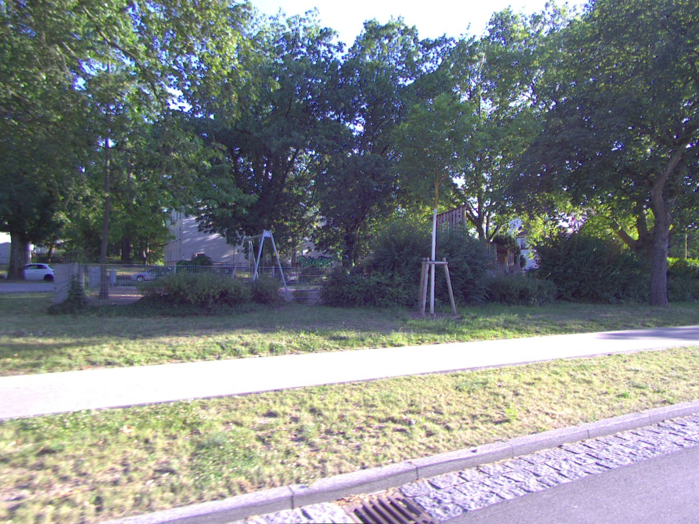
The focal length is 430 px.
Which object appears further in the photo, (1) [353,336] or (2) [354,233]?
(2) [354,233]

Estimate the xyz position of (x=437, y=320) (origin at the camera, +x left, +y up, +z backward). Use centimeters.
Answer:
(-185, -120, -921)

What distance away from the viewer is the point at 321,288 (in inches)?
478

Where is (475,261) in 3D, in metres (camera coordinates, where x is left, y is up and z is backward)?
(-3.74, 0.01, -12.99)

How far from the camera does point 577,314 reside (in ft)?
37.6

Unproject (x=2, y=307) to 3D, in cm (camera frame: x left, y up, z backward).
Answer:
(787, -98, -943)

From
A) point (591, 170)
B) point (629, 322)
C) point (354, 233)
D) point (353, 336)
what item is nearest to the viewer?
point (353, 336)

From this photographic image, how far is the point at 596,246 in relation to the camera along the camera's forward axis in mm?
15687

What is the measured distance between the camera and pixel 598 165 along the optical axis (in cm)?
1388

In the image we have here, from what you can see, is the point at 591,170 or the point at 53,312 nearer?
the point at 53,312

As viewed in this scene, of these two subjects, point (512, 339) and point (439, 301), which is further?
point (439, 301)

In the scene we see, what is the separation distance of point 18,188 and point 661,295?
30.7 meters

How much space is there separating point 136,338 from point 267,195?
902 inches

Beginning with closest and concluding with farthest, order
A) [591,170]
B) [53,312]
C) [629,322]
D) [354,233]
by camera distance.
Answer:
1. [53,312]
2. [629,322]
3. [591,170]
4. [354,233]

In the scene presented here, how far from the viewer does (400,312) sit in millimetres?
9867

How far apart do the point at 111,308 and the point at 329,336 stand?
5333 millimetres

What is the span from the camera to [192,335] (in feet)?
22.9

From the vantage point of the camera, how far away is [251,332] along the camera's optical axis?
7346 mm

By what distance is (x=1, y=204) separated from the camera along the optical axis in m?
20.4

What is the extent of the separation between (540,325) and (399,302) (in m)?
3.36

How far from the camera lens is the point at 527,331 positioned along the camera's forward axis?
926cm

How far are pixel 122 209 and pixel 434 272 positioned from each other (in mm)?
10436

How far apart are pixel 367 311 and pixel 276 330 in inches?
112
